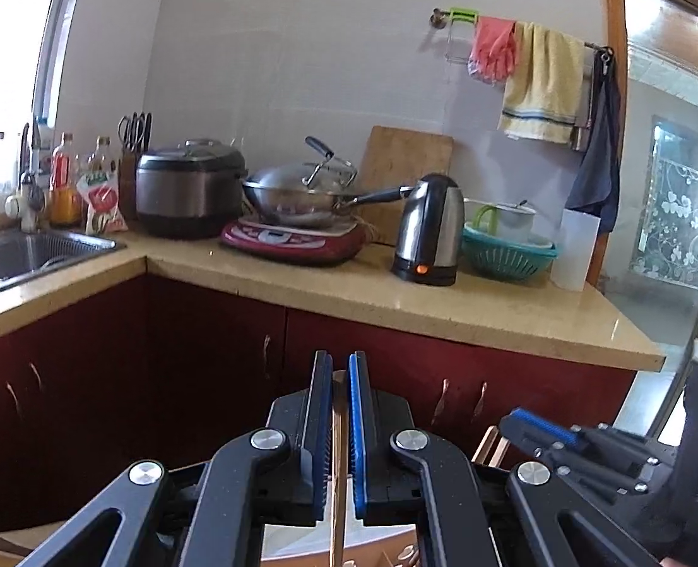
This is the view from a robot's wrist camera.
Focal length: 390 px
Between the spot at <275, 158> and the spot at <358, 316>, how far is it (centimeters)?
77.6
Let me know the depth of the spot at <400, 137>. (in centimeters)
110.4
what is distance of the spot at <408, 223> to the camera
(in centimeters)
81.2
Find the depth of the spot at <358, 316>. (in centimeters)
68.9
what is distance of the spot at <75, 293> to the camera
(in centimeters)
57.7
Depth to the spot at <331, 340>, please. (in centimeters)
72.5
